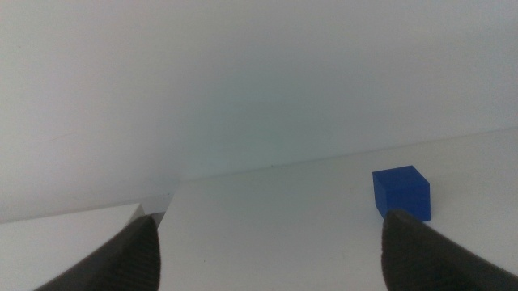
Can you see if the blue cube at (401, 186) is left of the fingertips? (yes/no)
No.
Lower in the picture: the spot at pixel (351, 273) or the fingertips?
In the picture, the spot at pixel (351, 273) appears lower than the fingertips.
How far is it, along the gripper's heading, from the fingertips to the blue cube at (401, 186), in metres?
Still 0.279 m.
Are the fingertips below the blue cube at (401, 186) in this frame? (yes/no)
Yes.
